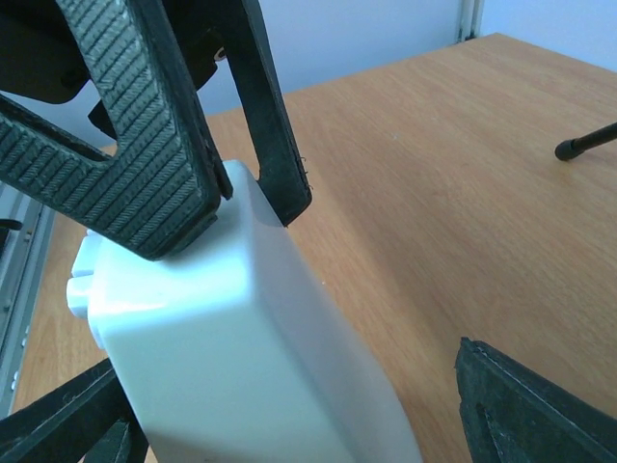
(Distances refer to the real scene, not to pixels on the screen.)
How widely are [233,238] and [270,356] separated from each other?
0.020 meters

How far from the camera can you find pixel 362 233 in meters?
0.334

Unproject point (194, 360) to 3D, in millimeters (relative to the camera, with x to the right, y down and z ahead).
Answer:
(-17, 21, 59)

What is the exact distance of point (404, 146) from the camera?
1.391 ft

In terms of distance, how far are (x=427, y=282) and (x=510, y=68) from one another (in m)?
0.404

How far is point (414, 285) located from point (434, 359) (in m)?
0.060

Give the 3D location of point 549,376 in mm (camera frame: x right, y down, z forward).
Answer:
(146, 89, 225)

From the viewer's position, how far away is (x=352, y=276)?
302 millimetres

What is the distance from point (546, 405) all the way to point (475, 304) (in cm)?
22.3

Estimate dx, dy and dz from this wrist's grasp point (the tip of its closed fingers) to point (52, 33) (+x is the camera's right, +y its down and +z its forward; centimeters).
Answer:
(-6.8, -8.6, 0.4)

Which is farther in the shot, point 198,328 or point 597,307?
point 597,307

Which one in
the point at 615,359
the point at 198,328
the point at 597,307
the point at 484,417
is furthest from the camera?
the point at 597,307

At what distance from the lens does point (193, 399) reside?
0.209 feet

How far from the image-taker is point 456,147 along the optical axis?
0.409m

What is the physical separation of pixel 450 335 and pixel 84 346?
0.889 ft

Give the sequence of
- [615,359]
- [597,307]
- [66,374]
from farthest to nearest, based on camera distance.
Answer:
1. [66,374]
2. [597,307]
3. [615,359]

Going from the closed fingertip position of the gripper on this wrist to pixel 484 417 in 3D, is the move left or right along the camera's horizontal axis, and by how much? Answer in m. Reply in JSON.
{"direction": "right", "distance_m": 0.038}

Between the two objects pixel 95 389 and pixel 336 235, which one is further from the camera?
pixel 336 235

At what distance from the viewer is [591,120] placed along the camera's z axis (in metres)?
0.408

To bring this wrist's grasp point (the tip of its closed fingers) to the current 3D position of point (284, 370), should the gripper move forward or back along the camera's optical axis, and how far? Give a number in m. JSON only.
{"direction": "back", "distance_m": 0.032}

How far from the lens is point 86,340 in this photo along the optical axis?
0.295m

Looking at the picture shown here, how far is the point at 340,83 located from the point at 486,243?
36.2 centimetres

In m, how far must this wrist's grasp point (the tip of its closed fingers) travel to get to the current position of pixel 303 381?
0.030

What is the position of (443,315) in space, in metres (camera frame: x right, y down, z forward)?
(0.097, 0.061, 0.265)

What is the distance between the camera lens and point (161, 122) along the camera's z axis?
5.1cm

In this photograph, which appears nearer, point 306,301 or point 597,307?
point 306,301

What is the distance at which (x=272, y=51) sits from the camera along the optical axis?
1.940 feet
